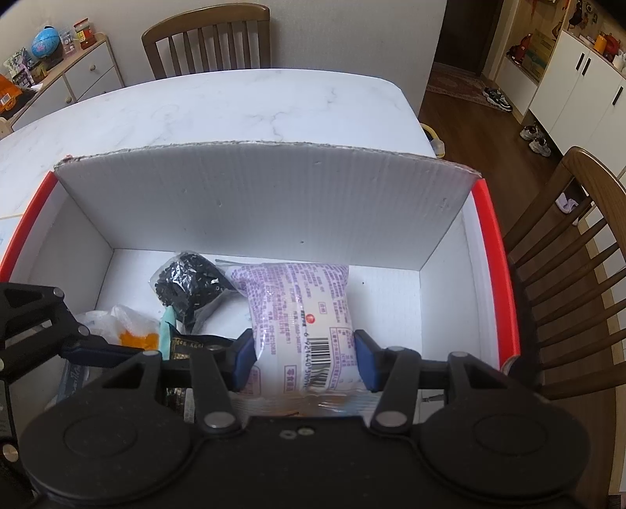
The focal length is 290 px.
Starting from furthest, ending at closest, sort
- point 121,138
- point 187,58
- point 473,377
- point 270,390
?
point 187,58 > point 121,138 > point 270,390 > point 473,377

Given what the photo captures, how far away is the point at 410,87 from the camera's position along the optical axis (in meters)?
0.958

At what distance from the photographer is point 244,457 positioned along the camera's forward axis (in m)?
0.044

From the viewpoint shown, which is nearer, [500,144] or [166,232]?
[166,232]

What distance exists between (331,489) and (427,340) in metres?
0.167

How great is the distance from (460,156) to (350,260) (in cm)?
161.4

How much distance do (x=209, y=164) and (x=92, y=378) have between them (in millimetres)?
144

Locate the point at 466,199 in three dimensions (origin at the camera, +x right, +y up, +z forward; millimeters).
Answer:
(86, 37, 138)

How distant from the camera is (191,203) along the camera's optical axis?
6.79 inches

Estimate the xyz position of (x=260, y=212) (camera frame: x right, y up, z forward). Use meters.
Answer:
(-0.029, 0.034, 0.177)

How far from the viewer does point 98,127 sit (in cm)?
33.8

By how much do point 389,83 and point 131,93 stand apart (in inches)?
17.48

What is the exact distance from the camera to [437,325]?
0.169 meters

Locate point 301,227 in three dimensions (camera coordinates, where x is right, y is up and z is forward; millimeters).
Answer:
(-4, 26, 187)

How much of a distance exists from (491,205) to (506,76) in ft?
9.202

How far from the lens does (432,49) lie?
2.577ft

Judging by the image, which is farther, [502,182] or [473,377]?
[502,182]

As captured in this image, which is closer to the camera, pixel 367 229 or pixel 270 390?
pixel 270 390

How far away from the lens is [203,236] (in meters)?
0.205

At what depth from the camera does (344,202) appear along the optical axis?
0.162 m

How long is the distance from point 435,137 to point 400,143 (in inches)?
36.61

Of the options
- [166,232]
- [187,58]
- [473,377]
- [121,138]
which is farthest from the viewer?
[187,58]

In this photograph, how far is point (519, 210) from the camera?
4.115ft
